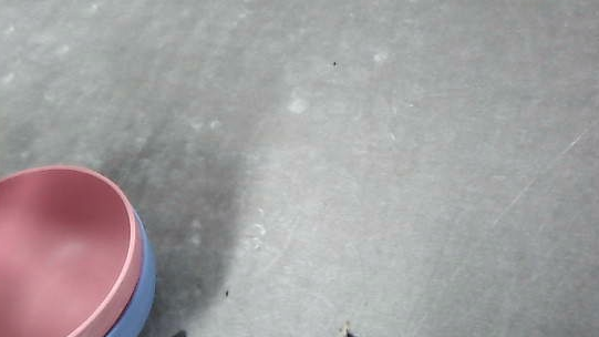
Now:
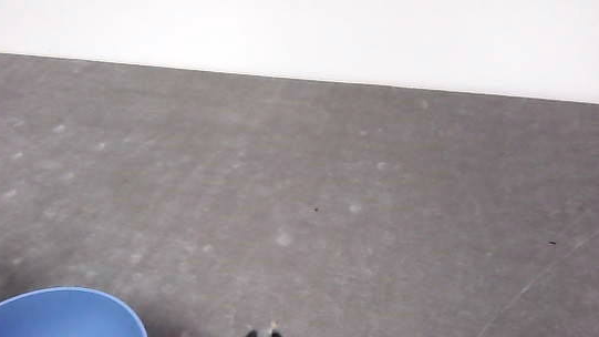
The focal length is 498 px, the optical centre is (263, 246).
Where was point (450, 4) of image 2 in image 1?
out of view
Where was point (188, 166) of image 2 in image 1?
[189, 23]
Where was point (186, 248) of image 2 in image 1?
[192, 126]
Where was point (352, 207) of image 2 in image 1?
[377, 57]
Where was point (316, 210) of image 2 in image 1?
[334, 64]
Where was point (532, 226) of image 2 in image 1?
[592, 61]
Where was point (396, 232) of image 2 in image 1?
[427, 83]
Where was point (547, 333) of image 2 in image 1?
[593, 194]
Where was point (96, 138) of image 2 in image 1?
out of view
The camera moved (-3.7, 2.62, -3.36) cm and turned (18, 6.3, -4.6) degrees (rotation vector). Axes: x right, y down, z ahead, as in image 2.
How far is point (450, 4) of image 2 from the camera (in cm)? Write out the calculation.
Match in image 1: out of view, so can't triangulate
Estimated depth ≈ 64.2 cm
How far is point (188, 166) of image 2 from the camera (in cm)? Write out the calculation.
Match in image 1: (189, 23)
Lens distortion: small
With the camera's turn undone = (189, 23) rotated by (-18, -6.3, 4.6) degrees = (151, 183)
Parallax in x = 151 − 188 = -37 px
Pixels from centre = 151 − 263 = -112 px
Depth = (focal length × move right − pixels from centre × move ahead) / parallax = (498 × (-3.7) − (-112) × (-3.36)) / (-37) = (-1842.6 − 376.32) / (-37) = -2218.92 / (-37) = 60.0 cm
